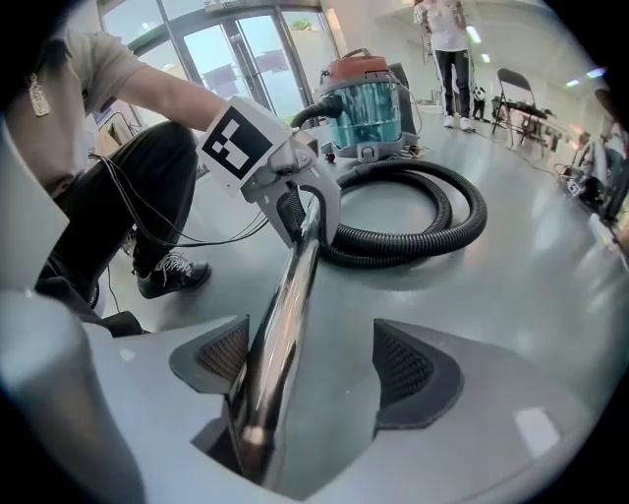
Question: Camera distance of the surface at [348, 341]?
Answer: 195 mm

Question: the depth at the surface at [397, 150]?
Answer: 479 mm

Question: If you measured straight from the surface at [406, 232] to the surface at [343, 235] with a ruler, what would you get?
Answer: 143 mm

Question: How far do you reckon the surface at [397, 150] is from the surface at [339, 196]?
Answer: 534 mm

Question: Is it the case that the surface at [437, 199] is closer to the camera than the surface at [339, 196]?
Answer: No

